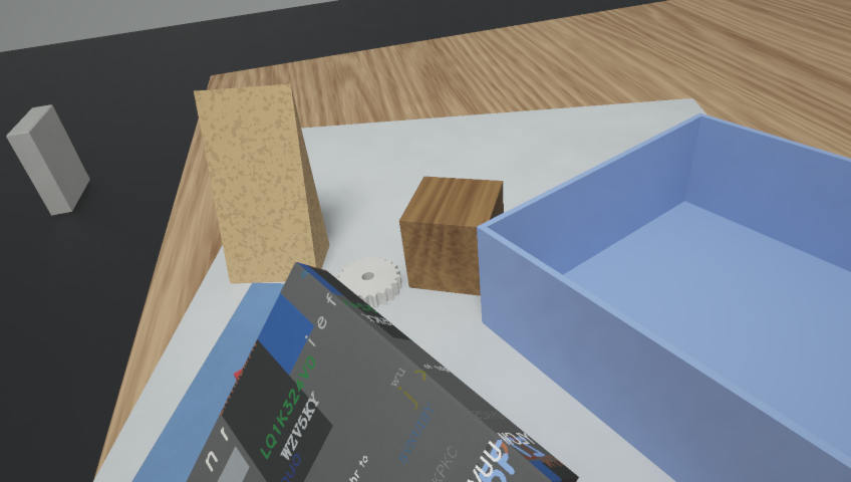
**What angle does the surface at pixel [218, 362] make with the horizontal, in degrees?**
0 degrees

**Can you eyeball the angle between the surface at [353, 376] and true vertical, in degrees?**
44 degrees

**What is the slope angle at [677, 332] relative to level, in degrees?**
0 degrees

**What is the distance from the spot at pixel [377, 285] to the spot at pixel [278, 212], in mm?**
71 millimeters

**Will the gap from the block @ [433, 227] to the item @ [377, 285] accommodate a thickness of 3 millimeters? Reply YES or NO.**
YES

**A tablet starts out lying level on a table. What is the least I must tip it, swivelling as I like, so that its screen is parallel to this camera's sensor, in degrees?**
54 degrees

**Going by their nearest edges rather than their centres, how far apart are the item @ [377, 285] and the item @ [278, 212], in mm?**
15 millimeters

